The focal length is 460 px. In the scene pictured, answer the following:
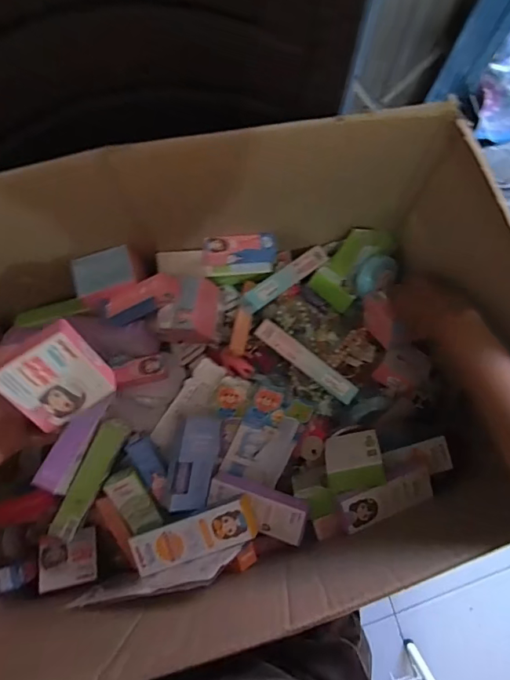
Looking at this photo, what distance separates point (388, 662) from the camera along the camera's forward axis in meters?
1.09

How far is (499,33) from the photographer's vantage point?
628 mm

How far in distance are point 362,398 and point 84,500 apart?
325 mm

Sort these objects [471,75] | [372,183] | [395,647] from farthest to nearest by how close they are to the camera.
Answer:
[395,647] > [471,75] > [372,183]

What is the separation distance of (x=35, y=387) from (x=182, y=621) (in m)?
0.22

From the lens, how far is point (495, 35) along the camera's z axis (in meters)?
0.63

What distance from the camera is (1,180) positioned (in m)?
0.40

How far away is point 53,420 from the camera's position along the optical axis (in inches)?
14.64

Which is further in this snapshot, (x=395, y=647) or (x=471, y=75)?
(x=395, y=647)

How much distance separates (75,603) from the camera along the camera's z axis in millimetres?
478

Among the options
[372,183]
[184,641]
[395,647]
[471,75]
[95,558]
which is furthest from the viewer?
[395,647]

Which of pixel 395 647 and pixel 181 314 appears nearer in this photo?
pixel 181 314

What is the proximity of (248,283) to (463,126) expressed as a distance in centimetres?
28.1

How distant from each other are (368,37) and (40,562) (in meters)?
0.84

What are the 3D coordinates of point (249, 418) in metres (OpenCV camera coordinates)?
(-0.003, 0.091, 0.521)

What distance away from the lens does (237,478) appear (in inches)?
20.81

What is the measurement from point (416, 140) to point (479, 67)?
417 mm

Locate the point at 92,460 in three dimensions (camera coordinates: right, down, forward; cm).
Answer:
(-16.4, 12.8, 49.4)

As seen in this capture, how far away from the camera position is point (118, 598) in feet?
1.52

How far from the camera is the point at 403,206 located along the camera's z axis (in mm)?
519

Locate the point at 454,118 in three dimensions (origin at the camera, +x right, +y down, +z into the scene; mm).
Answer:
(174, -188, 388)

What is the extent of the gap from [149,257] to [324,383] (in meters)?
0.24
